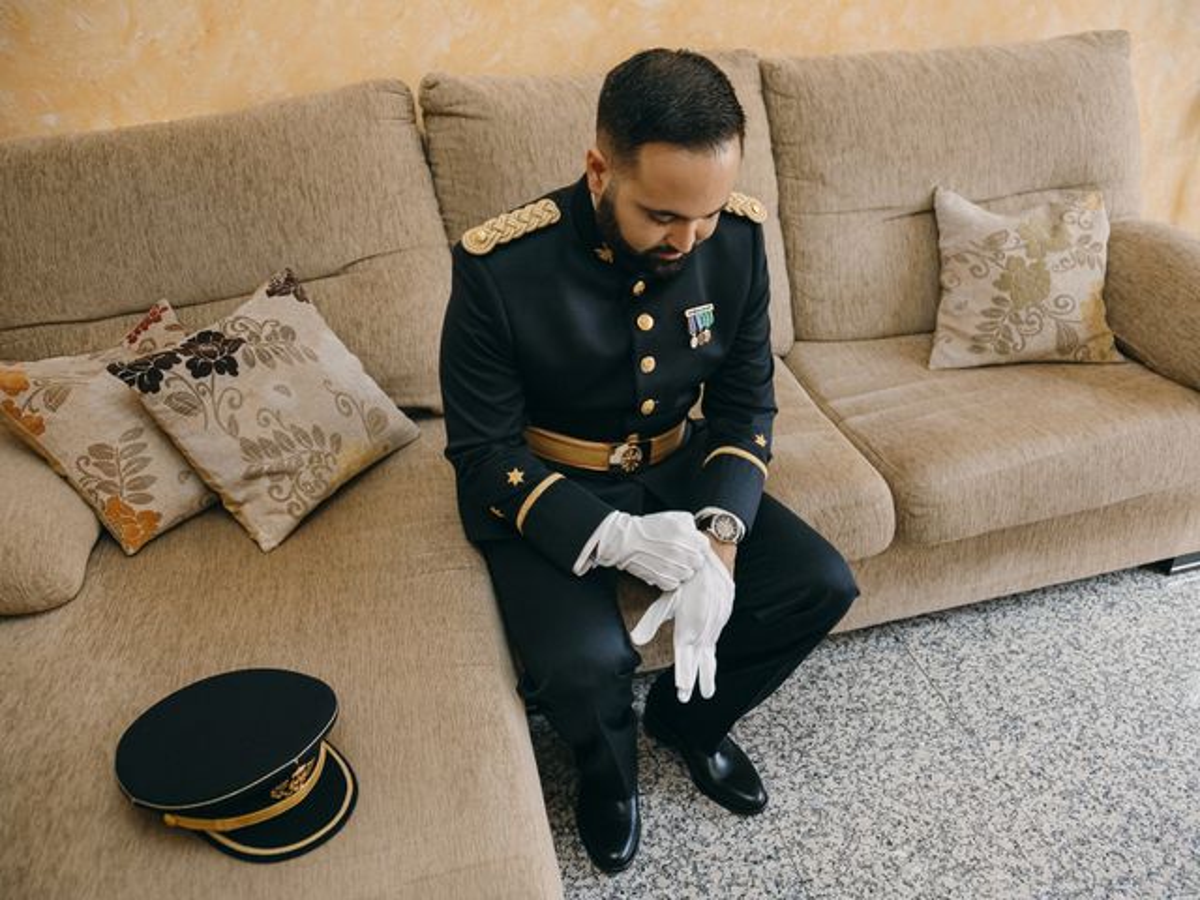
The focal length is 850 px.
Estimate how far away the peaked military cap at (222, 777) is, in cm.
94.6
